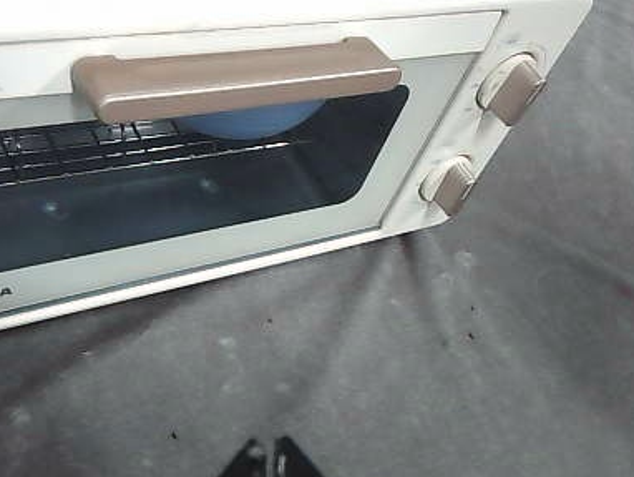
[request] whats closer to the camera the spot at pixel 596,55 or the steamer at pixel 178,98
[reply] the steamer at pixel 178,98
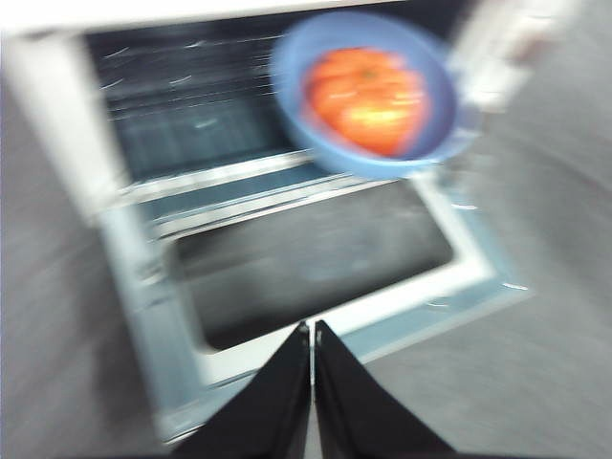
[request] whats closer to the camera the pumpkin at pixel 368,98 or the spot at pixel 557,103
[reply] the pumpkin at pixel 368,98
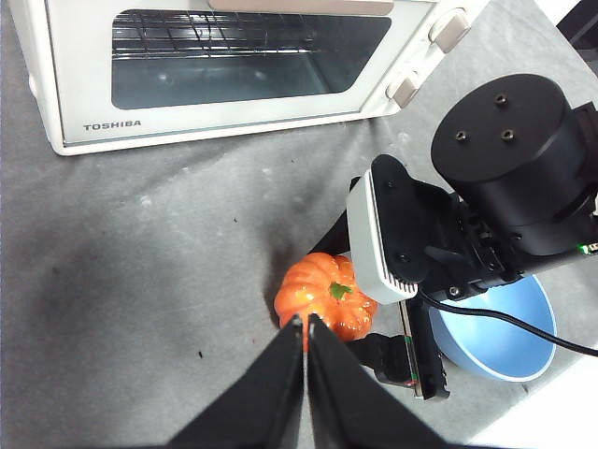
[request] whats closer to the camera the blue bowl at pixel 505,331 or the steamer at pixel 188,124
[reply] the steamer
